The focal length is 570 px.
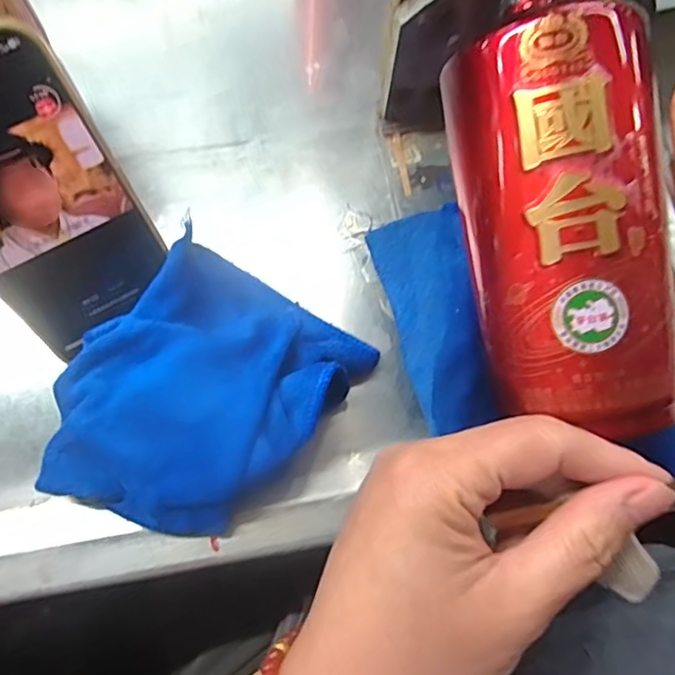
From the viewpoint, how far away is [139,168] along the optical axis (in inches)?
13.33

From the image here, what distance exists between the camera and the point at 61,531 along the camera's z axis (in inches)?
11.64

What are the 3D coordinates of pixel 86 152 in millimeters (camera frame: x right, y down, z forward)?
(-105, -77, 239)

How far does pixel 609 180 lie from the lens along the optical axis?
0.21m

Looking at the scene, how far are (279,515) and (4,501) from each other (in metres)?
0.14

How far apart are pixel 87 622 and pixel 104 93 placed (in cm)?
57.5

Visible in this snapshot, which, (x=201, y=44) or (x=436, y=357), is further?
(x=201, y=44)

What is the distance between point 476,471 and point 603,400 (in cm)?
8.2

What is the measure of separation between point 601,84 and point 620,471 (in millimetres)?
137

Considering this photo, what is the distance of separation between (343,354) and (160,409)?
94 millimetres

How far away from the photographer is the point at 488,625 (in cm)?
16.3

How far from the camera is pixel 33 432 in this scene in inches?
12.08

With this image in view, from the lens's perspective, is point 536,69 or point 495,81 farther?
point 495,81

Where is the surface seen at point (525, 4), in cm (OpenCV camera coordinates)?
(8.0, -14.1, 24.2)

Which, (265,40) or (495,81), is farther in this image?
(265,40)

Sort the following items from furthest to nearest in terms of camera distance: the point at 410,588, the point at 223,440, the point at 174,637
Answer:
the point at 174,637 → the point at 223,440 → the point at 410,588

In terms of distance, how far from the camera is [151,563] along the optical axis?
0.29 meters

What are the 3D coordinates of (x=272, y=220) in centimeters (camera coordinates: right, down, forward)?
(-3.8, -6.8, 33.6)

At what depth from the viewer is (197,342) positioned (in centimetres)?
27.7

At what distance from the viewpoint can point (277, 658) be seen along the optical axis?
194 mm

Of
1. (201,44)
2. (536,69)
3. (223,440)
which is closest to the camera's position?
(536,69)

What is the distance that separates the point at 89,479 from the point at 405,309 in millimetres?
181

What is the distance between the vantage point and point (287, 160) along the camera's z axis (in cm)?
34.7
